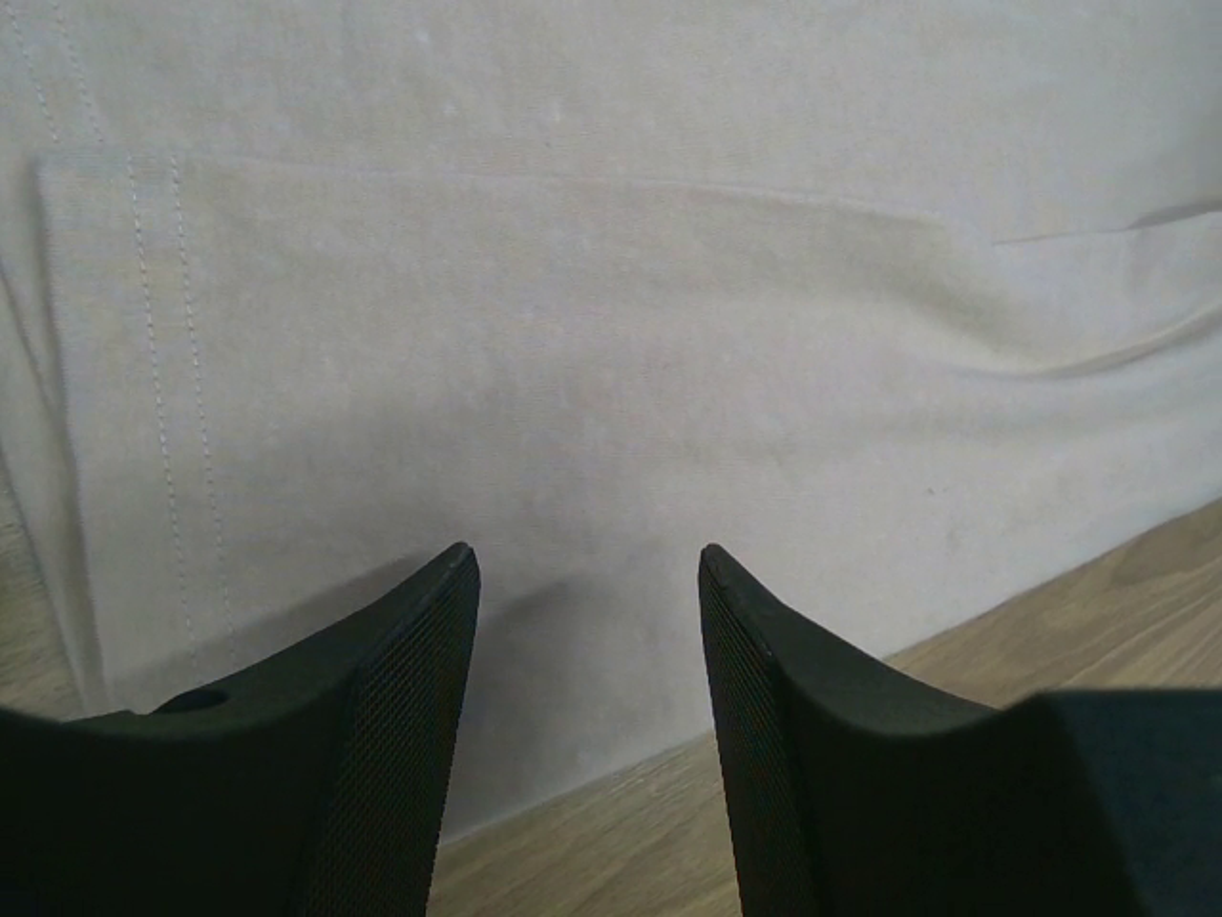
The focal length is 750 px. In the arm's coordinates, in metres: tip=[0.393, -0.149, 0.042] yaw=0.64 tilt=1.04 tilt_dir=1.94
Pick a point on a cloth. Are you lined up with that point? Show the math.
Cloth: at (927, 392)
Spot straight below the gripper: (542, 560)
Gap right in the picture ≈ 0.121 m
Gap up in the picture ≈ 0.049 m
Picture right, in the arm's axes = (cos(yaw), sin(yaw)) = (cos(0.64), sin(0.64)) = (0.802, 0.597)
Picture up, in the arm's axes = (-sin(yaw), cos(yaw)) = (-0.597, 0.802)
Move = gap right × picture right + gap up × picture up = 0.121 × (0.802, 0.597) + 0.049 × (-0.597, 0.802) = (0.068, 0.112) m
New position = tip + move = (0.393, -0.149) + (0.068, 0.112) = (0.461, -0.037) m
Distance to move = √(0.068² + 0.112²) = 0.131 m
Lined up (within 0.02 m)? 0.131 ≥ 0.02, so no
